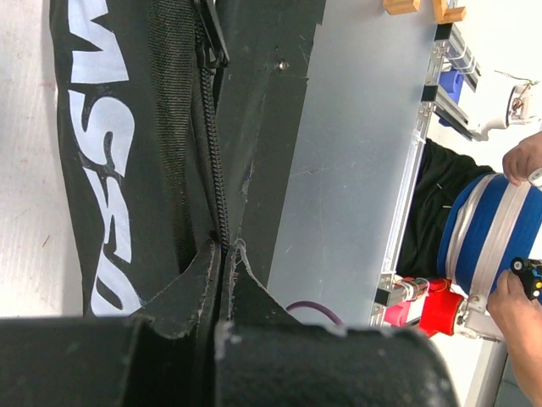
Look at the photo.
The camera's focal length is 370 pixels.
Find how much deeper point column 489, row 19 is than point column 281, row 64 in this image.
By about 30.9 inches.
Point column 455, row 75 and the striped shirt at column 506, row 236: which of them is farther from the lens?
My answer is the striped shirt at column 506, row 236.
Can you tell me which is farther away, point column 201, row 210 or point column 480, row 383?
The farther one is point column 480, row 383.
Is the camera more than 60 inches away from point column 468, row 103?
nope
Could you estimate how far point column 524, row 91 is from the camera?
Point column 524, row 91 sits about 35.4 inches away.
